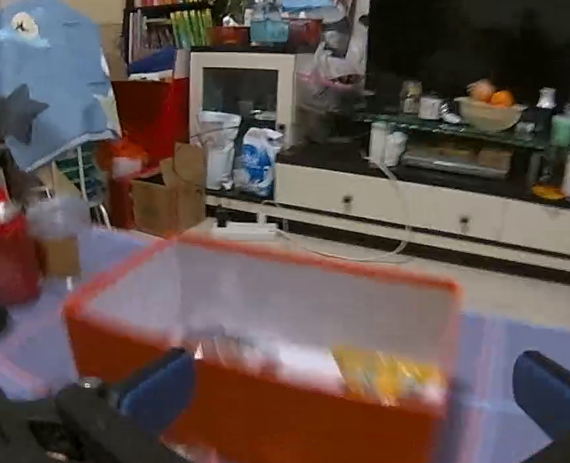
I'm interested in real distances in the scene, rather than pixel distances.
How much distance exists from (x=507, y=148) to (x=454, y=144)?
19.1 cm

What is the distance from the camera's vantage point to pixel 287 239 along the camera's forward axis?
175.4cm

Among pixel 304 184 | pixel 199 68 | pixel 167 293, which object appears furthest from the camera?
pixel 199 68

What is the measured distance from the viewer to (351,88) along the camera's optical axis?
1790 millimetres

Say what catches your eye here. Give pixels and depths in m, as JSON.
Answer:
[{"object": "can", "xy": [10, 256], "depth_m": 0.515}]

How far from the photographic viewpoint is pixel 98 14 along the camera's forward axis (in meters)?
2.235

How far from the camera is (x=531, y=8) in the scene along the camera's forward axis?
1.467 meters

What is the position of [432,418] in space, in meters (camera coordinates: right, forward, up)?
(0.082, 0.258, -0.108)

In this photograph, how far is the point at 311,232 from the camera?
178.6 cm

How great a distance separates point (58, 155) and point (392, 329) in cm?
130.3

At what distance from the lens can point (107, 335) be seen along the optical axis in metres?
0.338

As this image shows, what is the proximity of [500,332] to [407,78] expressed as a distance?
1481mm

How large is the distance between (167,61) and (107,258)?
155.4 cm

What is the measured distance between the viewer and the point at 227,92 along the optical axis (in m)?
1.973

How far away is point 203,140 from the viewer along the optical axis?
1916 mm

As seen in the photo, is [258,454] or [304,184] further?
[304,184]

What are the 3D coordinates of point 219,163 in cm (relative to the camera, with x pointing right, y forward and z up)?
(-26.1, 191.3, 26.4)

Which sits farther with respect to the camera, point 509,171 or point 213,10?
point 213,10
